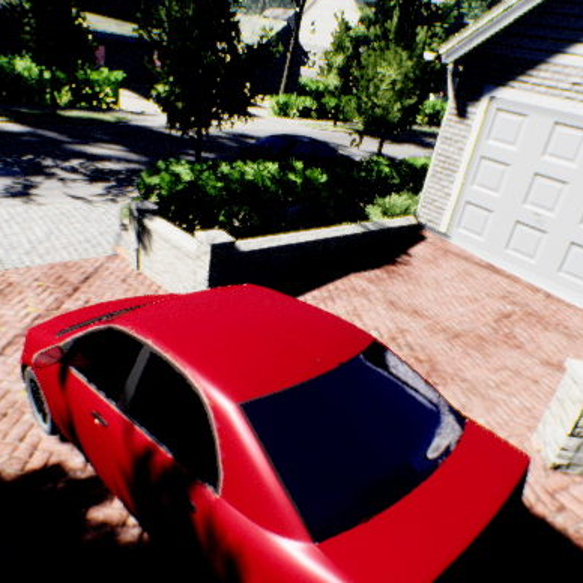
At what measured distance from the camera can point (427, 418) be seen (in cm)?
302

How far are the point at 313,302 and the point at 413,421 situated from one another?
16.3 ft

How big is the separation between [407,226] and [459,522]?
8308 mm

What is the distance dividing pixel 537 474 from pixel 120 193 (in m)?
12.5

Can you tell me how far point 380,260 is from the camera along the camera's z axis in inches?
381

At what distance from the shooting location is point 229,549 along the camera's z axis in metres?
2.47

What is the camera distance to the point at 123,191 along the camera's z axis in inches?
543

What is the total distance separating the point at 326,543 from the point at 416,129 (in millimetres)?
38344

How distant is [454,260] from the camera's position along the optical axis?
32.1ft

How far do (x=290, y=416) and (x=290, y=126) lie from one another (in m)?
27.9

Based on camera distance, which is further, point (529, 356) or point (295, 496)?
point (529, 356)

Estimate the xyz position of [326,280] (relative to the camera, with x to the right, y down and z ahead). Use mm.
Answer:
(646, -212, 8732)

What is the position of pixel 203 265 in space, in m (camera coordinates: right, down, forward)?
(-1.33, -0.41, 7.33)

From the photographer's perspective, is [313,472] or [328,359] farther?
[328,359]

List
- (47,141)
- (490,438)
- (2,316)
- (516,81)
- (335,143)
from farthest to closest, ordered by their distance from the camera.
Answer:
1. (335,143)
2. (47,141)
3. (516,81)
4. (2,316)
5. (490,438)

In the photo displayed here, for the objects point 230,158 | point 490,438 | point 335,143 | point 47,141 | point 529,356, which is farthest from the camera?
point 335,143

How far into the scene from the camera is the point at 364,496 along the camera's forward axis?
247 cm

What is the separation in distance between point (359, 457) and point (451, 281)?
282 inches

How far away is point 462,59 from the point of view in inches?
362

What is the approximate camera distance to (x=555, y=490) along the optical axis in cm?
403

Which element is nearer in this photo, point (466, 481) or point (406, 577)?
point (406, 577)

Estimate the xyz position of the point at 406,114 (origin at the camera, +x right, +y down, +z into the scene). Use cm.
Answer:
(434, -666, 1793)

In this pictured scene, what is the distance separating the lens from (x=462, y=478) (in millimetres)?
2686
